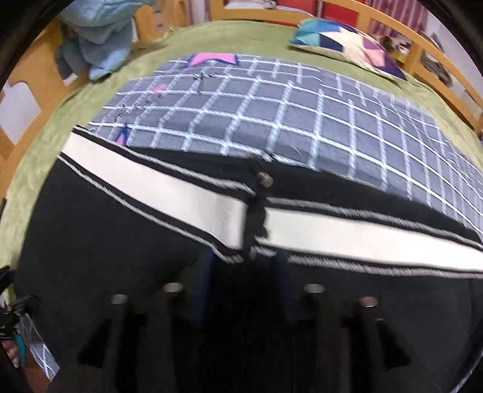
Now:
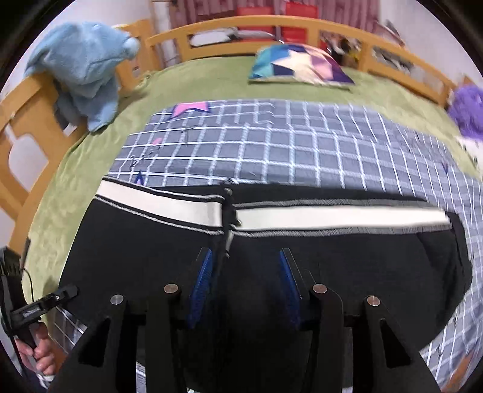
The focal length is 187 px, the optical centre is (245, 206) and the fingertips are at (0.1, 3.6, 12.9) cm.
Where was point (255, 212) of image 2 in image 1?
[297, 219]
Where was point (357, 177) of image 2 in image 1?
[423, 190]
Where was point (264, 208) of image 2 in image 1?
[314, 213]
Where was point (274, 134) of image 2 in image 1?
[328, 102]
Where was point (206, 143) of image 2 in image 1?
[227, 95]
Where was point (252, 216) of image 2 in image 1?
[291, 225]
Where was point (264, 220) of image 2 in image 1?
[310, 235]
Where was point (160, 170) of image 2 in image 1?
[152, 124]
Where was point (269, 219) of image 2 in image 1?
[319, 234]
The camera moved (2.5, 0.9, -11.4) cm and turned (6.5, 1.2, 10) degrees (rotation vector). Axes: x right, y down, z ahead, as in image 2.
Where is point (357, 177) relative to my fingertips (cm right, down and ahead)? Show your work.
Same point in image 1: (423, 190)
Lens distortion: too large to triangulate
Estimated depth ~ 27.2 cm
Right of the camera ~ 19.0 cm
Down from the camera ~ -4.9 cm
Offset = (right, down, depth) - fingertips = (19.0, -4.9, 27.2) - (0.1, 3.6, 12.9) = (18.9, -8.5, 14.3) cm
Would the fingertips close on that exact spot? no
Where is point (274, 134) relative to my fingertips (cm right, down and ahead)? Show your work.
Same point in image 1: (328, 102)
Lens distortion: too large to triangulate
Estimated depth ~ 32.6 cm
Right of the camera ~ 5.5 cm
Down from the camera ~ -13.4 cm
Offset = (right, down, depth) - fingertips = (5.5, -13.4, 32.6) - (0.1, 3.6, 12.9) = (5.4, -17.0, 19.7) cm
Would the fingertips close on that exact spot? no
